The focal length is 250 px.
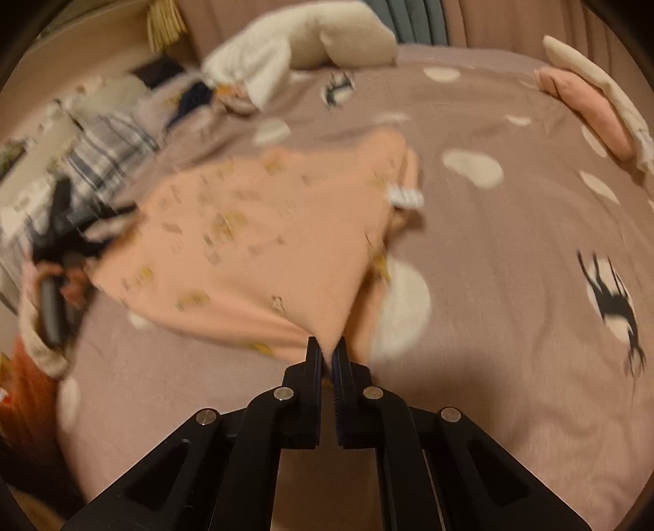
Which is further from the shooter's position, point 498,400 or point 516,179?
point 516,179

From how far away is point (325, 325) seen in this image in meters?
0.120

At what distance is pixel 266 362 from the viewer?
0.130 metres

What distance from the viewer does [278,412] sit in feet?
0.227

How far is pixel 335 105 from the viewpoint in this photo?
0.374 meters

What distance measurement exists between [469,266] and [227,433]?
149 mm

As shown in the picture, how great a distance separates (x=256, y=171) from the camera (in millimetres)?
251

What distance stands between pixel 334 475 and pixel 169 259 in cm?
21.3

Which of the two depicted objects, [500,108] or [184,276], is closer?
[184,276]

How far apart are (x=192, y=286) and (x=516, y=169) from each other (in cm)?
31.7

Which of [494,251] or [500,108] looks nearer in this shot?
[494,251]

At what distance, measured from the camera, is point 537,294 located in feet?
0.361

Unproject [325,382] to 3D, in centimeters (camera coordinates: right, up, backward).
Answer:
(0.0, -4.9, -11.4)

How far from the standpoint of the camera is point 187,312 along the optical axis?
6.23 inches

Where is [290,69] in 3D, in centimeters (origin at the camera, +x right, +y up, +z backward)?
(-7.2, 43.0, -37.7)

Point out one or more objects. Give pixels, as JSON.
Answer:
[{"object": "plaid cloth", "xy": [102, 159]}]

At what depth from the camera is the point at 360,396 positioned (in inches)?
3.08

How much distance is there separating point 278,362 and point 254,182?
7.19 inches
